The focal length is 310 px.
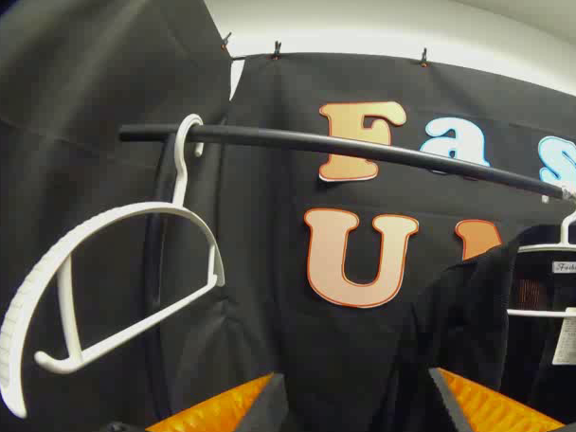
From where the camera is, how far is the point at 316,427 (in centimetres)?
85.9

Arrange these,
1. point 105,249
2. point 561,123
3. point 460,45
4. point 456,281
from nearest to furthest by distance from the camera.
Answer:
point 456,281 < point 105,249 < point 561,123 < point 460,45

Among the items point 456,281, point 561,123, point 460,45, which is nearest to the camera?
point 456,281

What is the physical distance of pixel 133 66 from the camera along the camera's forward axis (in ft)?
1.95

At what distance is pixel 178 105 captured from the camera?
0.81 meters

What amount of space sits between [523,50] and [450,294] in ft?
4.78

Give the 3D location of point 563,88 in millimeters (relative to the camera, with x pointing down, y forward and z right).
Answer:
(-712, 814, 1160)

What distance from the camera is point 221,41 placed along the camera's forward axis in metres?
1.01

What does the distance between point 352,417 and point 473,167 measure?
3.344 ft

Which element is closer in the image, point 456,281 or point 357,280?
point 456,281

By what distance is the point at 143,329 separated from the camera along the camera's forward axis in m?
0.19

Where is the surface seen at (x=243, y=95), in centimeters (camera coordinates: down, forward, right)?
(-53.1, 109.6, -19.3)

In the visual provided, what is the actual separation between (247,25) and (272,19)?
13.1cm

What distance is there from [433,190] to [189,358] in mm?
920

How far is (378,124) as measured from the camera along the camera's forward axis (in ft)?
3.14

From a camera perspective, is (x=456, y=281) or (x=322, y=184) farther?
(x=322, y=184)

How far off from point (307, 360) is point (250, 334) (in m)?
0.21

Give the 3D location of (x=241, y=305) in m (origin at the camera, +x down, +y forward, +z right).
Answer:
(0.320, 0.932, -0.161)

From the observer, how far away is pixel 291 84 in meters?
1.09

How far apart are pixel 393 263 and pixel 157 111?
2.716 ft

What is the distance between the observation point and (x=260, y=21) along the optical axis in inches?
51.22

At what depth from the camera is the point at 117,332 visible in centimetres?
56.3

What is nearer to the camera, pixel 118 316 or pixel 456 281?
pixel 456 281
